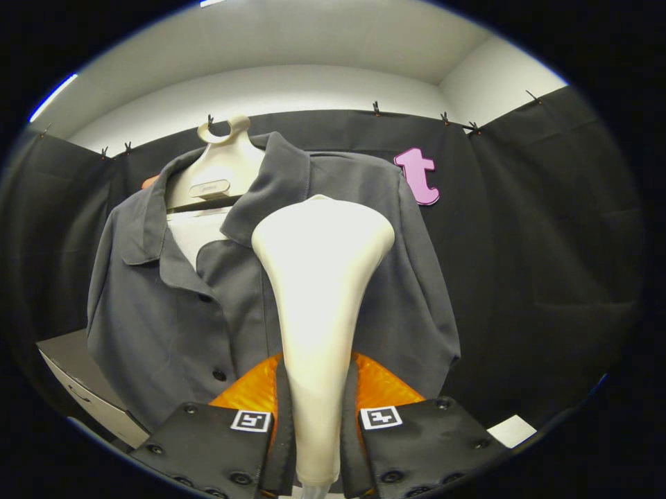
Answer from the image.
Range to the point at (x=191, y=257), in millimeters? It's roughly 195 mm from the lens.
Taking the point at (x=357, y=294) as the closer one, how much farther is the grey button-up shirt at (x=171, y=312), in millimeters? 58 mm.
The cream garment steamer at (x=320, y=277) is how far from the camera, in millimeters? Depth: 118 mm.
Pick the nearer of the point at (x=246, y=263) and the point at (x=365, y=380). Should be the point at (x=365, y=380).
How far away does the point at (x=387, y=403) sit from the point where this was shot, in millimeters? 70 mm, roughly.
